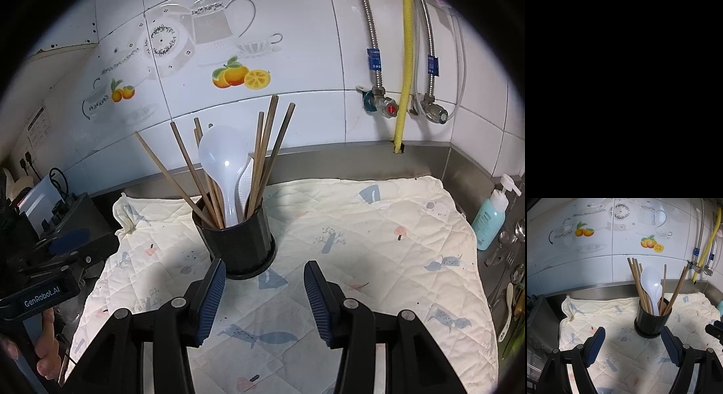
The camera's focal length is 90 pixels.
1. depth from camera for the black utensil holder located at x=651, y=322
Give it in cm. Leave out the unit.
24.3
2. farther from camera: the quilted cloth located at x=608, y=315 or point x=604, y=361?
quilted cloth located at x=608, y=315
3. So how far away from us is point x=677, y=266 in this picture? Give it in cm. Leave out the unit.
37.6
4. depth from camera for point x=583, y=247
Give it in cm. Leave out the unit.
25.7
